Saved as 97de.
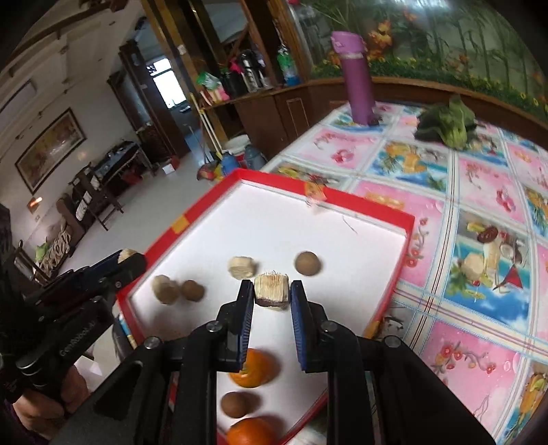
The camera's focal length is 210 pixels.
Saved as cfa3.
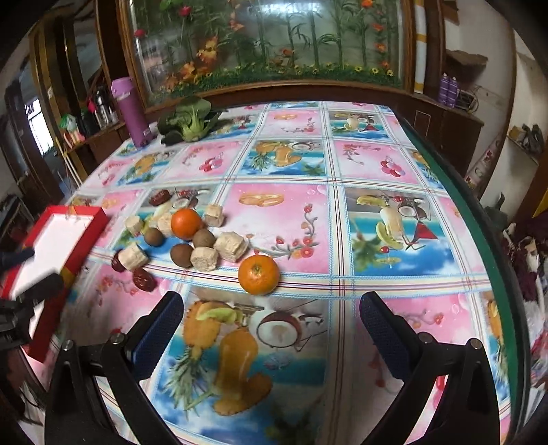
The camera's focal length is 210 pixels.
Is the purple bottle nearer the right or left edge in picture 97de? Right
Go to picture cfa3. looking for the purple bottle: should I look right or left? Left
